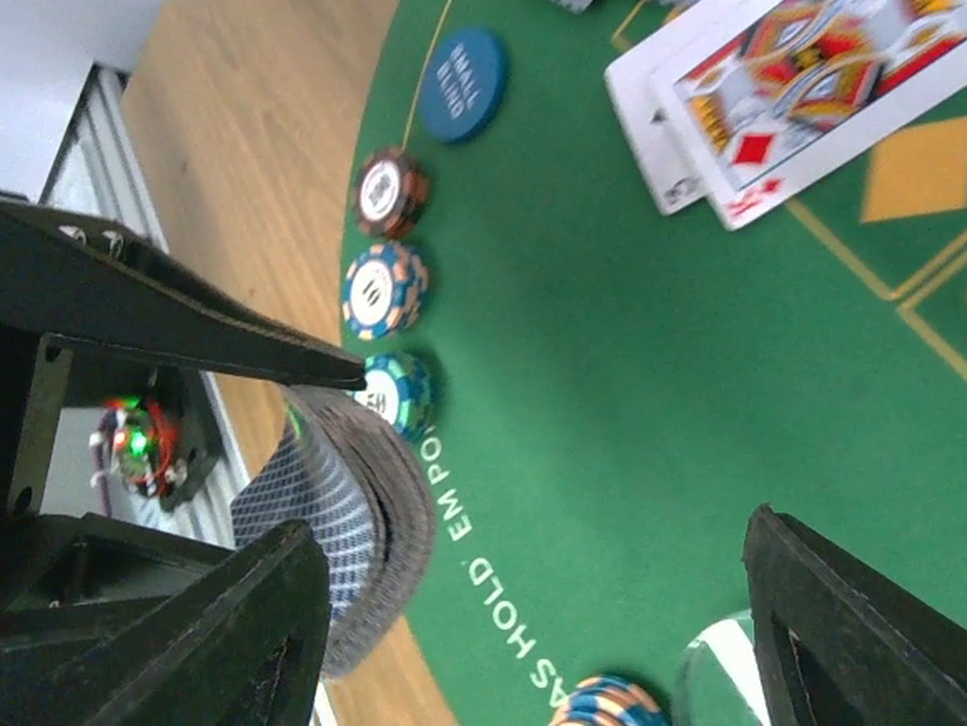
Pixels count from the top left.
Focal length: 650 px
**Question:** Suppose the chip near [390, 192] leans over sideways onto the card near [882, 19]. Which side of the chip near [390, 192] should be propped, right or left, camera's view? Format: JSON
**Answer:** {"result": "right"}

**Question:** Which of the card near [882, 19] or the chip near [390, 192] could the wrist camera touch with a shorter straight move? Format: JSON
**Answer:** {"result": "the card"}

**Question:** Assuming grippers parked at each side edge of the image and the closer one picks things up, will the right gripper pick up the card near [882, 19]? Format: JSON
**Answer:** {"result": "yes"}

